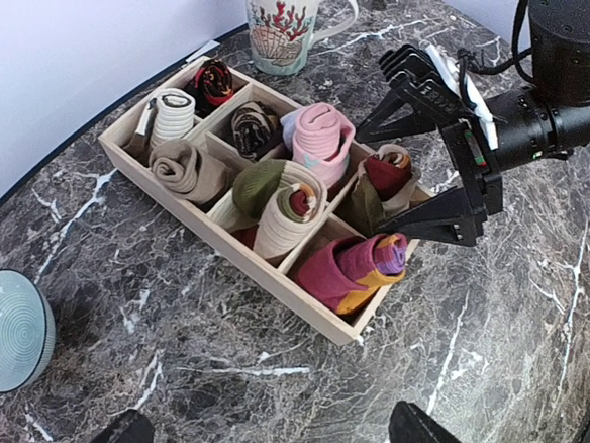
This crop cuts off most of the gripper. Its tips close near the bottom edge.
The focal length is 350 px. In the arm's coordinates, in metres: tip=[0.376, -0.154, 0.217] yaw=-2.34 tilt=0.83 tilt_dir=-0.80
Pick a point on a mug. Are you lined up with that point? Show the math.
Mug: pixel (283, 35)
Where the gripper would land, going straight down: (263, 402)
Error right in the image ~ 0.026 m
Error up in the image ~ 0.380 m
Image right, in the arm's axes = (cos(yaw), sin(yaw)) = (cos(-2.34), sin(-2.34)) = (-0.696, -0.718)
Image up, in the arm's axes = (-sin(yaw), cos(yaw)) = (0.718, -0.696)
Move = error right * image right + error up * image up = 0.026 * (-0.696, -0.718) + 0.380 * (0.718, -0.696) = (0.255, -0.283) m
Target = tip + move = (0.376, -0.154) + (0.255, -0.283) = (0.631, -0.437) m
Length of the move = sqrt(0.255**2 + (-0.283)**2) = 0.381 m
Lined up (within 0.02 m)? 0.381 >= 0.02, so no
